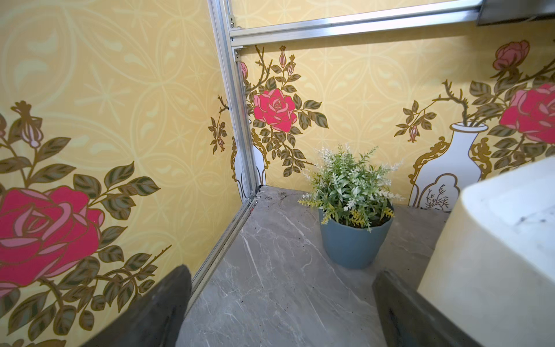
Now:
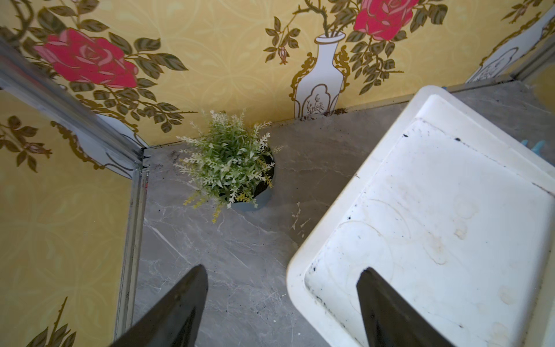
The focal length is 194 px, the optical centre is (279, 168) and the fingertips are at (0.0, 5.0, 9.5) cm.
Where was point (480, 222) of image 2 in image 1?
out of view
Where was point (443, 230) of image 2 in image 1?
out of view
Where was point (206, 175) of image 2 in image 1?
[328, 180]
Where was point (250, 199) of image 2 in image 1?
[365, 224]
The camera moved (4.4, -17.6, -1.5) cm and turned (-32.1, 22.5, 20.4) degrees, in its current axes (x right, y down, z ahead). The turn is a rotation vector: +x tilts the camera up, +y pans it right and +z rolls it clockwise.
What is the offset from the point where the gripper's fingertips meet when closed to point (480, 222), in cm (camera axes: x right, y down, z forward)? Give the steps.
Same point in image 1: out of view, so can't triangulate
Estimated depth: about 20.1 cm
Right of the camera: about 20.9 cm
Down from the camera: about 5.3 cm
Offset = (right, down, depth) - fingertips = (20.9, 5.3, 20.1) - (0.0, 5.0, 9.5) = (20.9, 0.3, 10.6) cm
Between the fingers? no
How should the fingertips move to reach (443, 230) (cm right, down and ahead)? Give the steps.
Same point in image 1: out of view, so can't triangulate
Estimated depth: about 19.9 cm
Right of the camera: about 16.9 cm
Down from the camera: about 6.0 cm
Offset = (right, down, depth) - fingertips = (16.9, 6.0, 19.9) - (0.0, 5.0, 9.5) = (16.9, 1.0, 10.4) cm
Between the fingers? no
